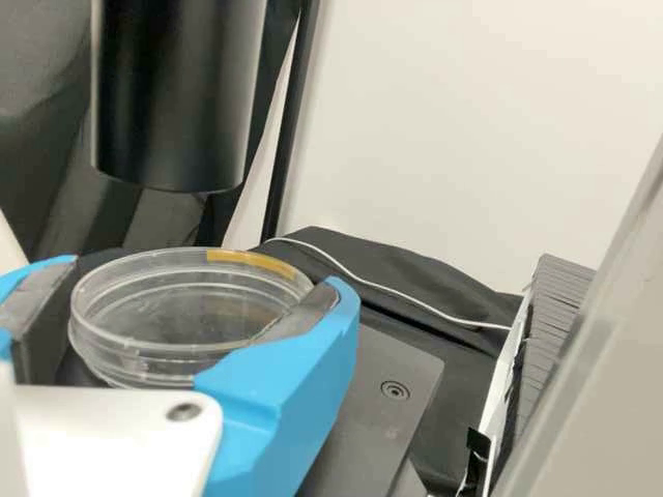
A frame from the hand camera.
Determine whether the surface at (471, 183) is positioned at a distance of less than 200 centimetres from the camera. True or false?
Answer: True.
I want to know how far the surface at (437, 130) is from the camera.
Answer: Approximately 73.8 centimetres.
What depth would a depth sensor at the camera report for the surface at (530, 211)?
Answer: Approximately 70.9 centimetres.
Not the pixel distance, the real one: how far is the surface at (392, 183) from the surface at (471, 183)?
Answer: Approximately 13.4 centimetres.
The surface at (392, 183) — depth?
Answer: Approximately 80.1 centimetres.
